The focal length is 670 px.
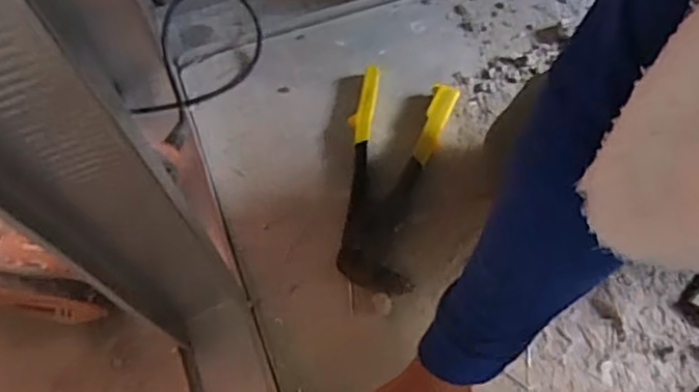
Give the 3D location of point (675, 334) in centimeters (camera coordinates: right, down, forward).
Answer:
(32.3, 13.7, 64.9)

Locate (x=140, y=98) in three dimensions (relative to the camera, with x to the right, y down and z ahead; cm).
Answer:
(-22.8, -10.8, 74.3)

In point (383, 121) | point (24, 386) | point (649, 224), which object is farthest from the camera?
point (383, 121)

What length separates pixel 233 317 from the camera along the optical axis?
26.44 inches

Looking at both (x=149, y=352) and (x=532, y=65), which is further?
(x=532, y=65)

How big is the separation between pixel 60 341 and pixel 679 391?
0.60 meters

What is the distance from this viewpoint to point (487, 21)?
0.81 metres

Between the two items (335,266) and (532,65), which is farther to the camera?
(532,65)

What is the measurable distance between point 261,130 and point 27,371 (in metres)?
0.33

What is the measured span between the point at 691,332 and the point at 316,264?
14.96 inches

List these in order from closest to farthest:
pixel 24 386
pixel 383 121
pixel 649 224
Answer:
pixel 649 224 → pixel 24 386 → pixel 383 121

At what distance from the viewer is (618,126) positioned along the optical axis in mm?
298

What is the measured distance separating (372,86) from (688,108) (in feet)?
1.65

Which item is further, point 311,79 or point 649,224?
point 311,79

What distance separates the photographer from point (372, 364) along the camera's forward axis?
668 millimetres

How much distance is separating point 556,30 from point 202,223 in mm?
472

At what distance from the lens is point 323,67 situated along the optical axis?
77.4 cm

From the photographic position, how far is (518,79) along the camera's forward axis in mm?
771

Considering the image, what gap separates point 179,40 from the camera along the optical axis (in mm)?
803

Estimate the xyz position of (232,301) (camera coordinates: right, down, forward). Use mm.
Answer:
(-116, 104, 674)

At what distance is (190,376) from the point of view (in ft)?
2.15

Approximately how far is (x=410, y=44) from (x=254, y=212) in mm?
272

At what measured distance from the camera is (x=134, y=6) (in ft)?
2.22
